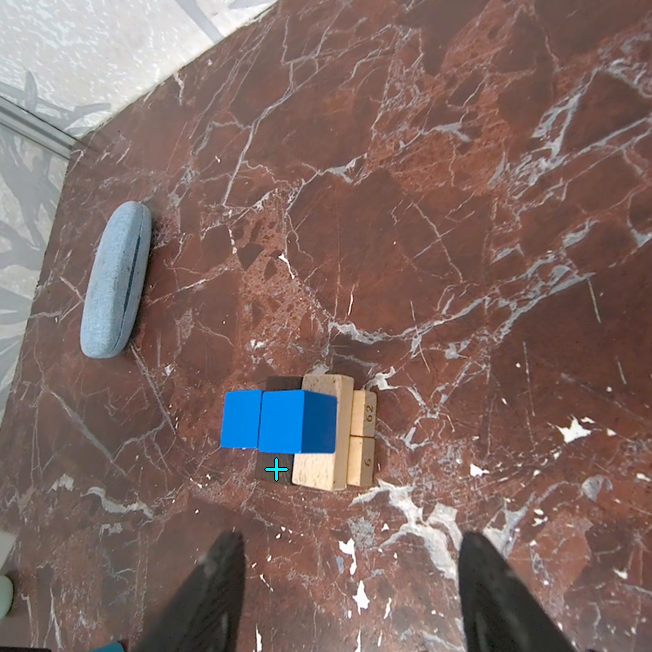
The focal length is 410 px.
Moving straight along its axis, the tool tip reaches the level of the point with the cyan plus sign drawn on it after 0.121m.
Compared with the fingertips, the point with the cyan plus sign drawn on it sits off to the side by 0.039m to the left.
